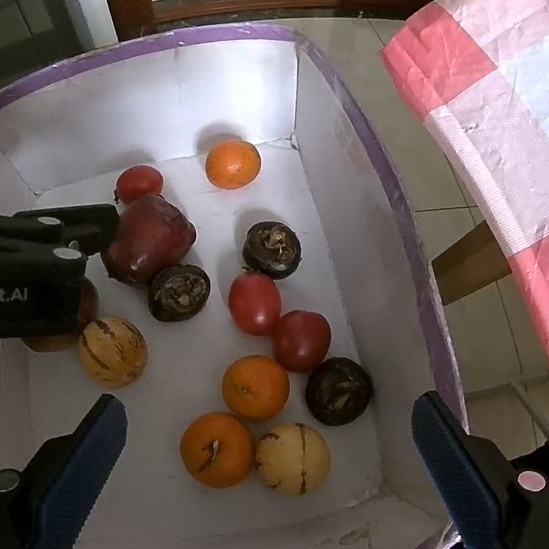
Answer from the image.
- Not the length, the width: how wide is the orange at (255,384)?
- Side to side, the width of the orange at (255,384) is about 4.1 cm.
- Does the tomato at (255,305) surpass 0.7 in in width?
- yes
